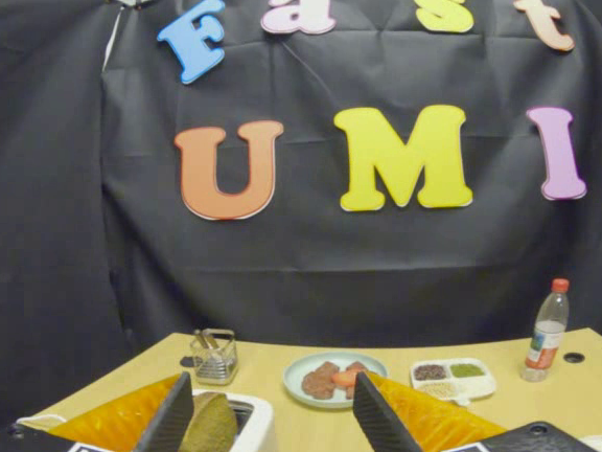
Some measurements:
The depth offset of the white divided dish near (454, 378) relative to the plastic bottle near (547, 331) is 0.079 metres.
The distance separating the plastic bottle near (547, 331) and the white divided dish near (454, 378) is roughly 0.212 metres.
Comparing the point at (264, 411) with the point at (461, 224), the nearer to the camera is the point at (264, 411).
The 3D distance between the point at (136, 213) and the point at (264, 411) comes to 0.845 metres.
Of the point at (194, 67) and the point at (46, 172), the one farther from the camera is the point at (194, 67).
The camera sees the point at (324, 303) at a depth of 0.920 metres.
The z-distance from the camera to the point at (136, 213) is 0.944 metres.
